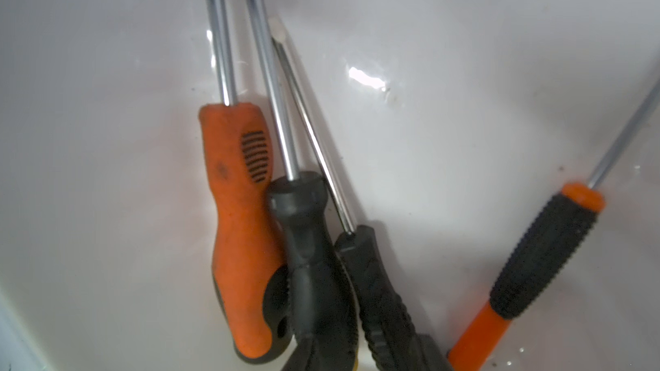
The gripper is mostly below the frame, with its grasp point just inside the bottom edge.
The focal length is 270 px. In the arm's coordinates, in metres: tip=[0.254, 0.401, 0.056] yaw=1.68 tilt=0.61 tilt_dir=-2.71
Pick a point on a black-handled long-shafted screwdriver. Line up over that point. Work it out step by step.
Black-handled long-shafted screwdriver: pixel (387, 326)
Spot straight below the gripper: (371, 342)
Error right in the image ~ 0.007 m
Error up in the image ~ 0.006 m
Image right, in the arm's axes = (cos(yaw), sin(yaw)) = (cos(1.68), sin(1.68)) = (-0.109, 0.994)
Image up, in the arm's axes = (-sin(yaw), cos(yaw)) = (-0.994, -0.109)
Move = error right * image right + error up * image up = 0.007 * (-0.109, 0.994) + 0.006 * (-0.994, -0.109) = (-0.007, 0.006) m
New position = tip + move = (0.254, 0.401) + (-0.007, 0.006) = (0.247, 0.407) m
Distance to move = sqrt((-0.007)**2 + 0.006**2) = 0.009 m
Lined up to begin with (within 0.02 m)? 0.009 < 0.02, so yes
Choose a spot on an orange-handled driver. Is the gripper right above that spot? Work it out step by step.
Orange-handled driver: pixel (250, 269)
Spot straight below the gripper: (371, 342)
Error right in the image ~ -0.041 m
Error up in the image ~ 0.027 m
Image right, in the arm's axes = (cos(yaw), sin(yaw)) = (cos(1.68), sin(1.68)) = (-0.109, 0.994)
Image up, in the arm's axes = (-sin(yaw), cos(yaw)) = (-0.994, -0.109)
Move = error right * image right + error up * image up = -0.041 * (-0.109, 0.994) + 0.027 * (-0.994, -0.109) = (-0.022, -0.044) m
New position = tip + move = (0.254, 0.401) + (-0.022, -0.044) = (0.232, 0.357) m
Distance to move = sqrt((-0.022)**2 + (-0.044)**2) = 0.049 m
Lined up (within 0.02 m)? 0.049 >= 0.02, so no
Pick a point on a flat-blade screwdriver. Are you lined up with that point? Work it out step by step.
Flat-blade screwdriver: pixel (561, 225)
Spot straight below the gripper: (371, 342)
Error right in the image ~ 0.062 m
Error up in the image ~ 0.042 m
Image right, in the arm's axes = (cos(yaw), sin(yaw)) = (cos(1.68), sin(1.68)) = (-0.109, 0.994)
Image up, in the arm's axes = (-sin(yaw), cos(yaw)) = (-0.994, -0.109)
Move = error right * image right + error up * image up = 0.062 * (-0.109, 0.994) + 0.042 * (-0.994, -0.109) = (-0.049, 0.057) m
New position = tip + move = (0.254, 0.401) + (-0.049, 0.057) = (0.205, 0.458) m
Distance to move = sqrt((-0.049)**2 + 0.057**2) = 0.075 m
Lined up (within 0.02 m)? 0.075 >= 0.02, so no
